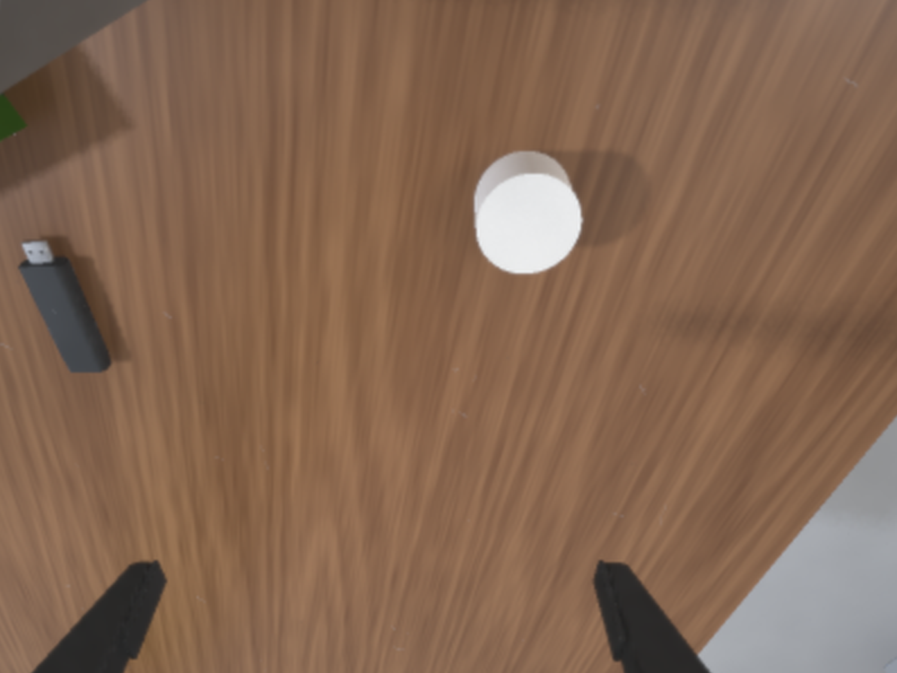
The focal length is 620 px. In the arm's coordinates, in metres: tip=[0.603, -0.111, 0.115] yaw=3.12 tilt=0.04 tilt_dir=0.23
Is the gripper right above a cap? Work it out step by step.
Cap: pixel (525, 213)
Spot straight below the gripper: (408, 305)
Gap right in the image ≈ 0.033 m
Gap up in the image ≈ 0.039 m
Image right, in the arm's axes = (cos(yaw), sin(yaw)) = (cos(3.12), sin(3.12)) = (-1.000, 0.022)
Image up, in the arm's axes = (-sin(yaw), cos(yaw)) = (-0.022, -1.000)
Move = gap right × image right + gap up × image up = 0.033 × (-1.000, 0.022) + 0.039 × (-0.022, -1.000) = (-0.034, -0.038) m
New position = tip + move = (0.603, -0.111) + (-0.034, -0.038) = (0.569, -0.149) m
Length of the move = √((-0.034)² + (-0.038)²) = 0.051 m
Lined up (within 0.02 m)? 0.051 ≥ 0.02, so no
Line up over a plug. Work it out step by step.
Plug: pixel (64, 308)
Spot straight below the gripper: (408, 305)
Gap right in the image ≈ -0.113 m
Gap up in the image ≈ 0.003 m
Image right, in the arm's axes = (cos(yaw), sin(yaw)) = (cos(3.12), sin(3.12)) = (-1.000, 0.022)
Image up, in the arm's axes = (-sin(yaw), cos(yaw)) = (-0.022, -1.000)
Move = gap right × image right + gap up × image up = -0.113 × (-1.000, 0.022) + 0.003 × (-0.022, -1.000) = (0.113, -0.005) m
New position = tip + move = (0.603, -0.111) + (0.113, -0.005) = (0.716, -0.116) m
Length of the move = √(0.113² + (-0.005)²) = 0.113 m
Already lined up (within 0.02 m)? 0.113 ≥ 0.02, so no
